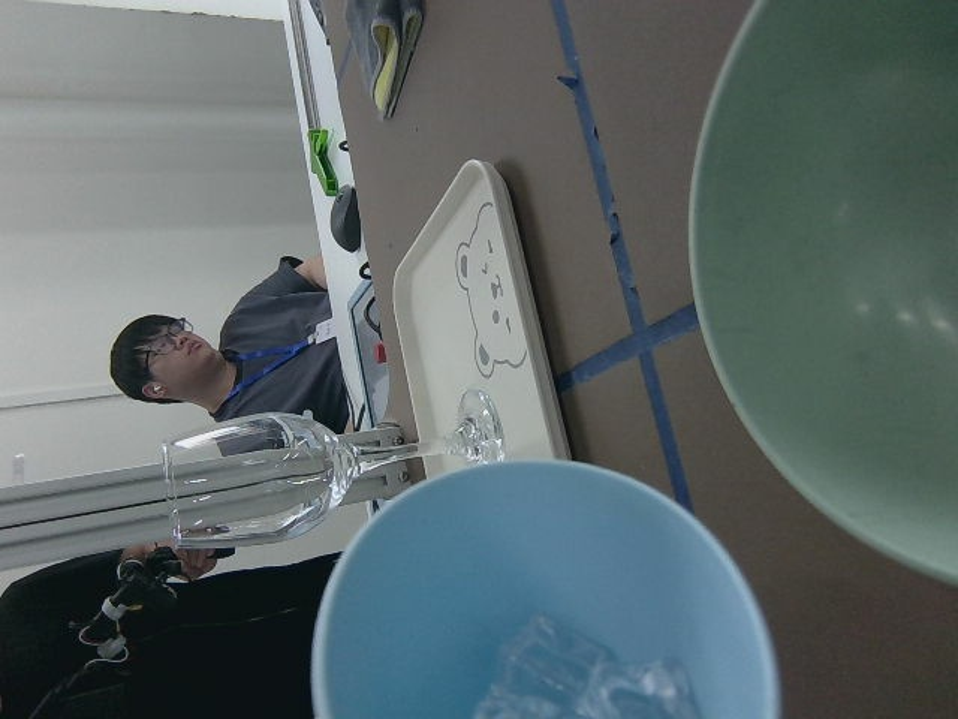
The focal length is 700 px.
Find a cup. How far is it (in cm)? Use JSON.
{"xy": [541, 601], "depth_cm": 20.1}
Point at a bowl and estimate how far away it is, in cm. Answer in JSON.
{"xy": [840, 270], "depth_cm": 18.5}
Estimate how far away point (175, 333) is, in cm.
169.8
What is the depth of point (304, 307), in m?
1.704
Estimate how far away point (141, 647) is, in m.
1.214
